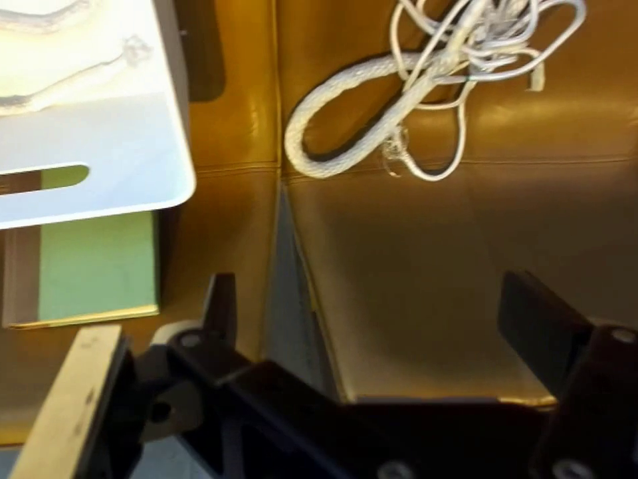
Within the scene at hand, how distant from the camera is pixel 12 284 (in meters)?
0.425

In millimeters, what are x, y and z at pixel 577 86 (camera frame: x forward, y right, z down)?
(542, 274, -163)

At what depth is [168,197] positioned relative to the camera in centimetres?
33.9

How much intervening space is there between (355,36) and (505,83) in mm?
175

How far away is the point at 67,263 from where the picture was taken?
0.431 meters

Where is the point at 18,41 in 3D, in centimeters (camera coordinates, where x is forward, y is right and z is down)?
(40.5, -26.1, -17.2)

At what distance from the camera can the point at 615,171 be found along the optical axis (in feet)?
1.910

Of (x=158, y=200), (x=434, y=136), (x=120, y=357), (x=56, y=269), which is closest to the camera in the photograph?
(x=120, y=357)

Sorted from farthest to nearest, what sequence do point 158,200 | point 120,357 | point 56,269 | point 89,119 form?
point 56,269 → point 89,119 → point 158,200 → point 120,357

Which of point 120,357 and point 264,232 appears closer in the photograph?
point 120,357

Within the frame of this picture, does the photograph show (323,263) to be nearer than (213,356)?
No

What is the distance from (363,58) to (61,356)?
1.315 feet

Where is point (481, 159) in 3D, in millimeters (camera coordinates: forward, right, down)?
(579, 186, -92)

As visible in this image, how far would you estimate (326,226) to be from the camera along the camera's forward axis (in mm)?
525

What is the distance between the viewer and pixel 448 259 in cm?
51.7

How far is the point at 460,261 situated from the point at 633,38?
277 millimetres

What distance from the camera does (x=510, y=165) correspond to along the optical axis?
58.0 cm

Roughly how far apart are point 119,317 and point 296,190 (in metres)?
0.227

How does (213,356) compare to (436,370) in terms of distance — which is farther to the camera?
(436,370)

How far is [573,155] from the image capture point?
579 millimetres

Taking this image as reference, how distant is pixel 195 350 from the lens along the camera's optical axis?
0.354 feet

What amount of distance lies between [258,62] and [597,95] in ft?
1.203

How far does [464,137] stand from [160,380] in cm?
52.5
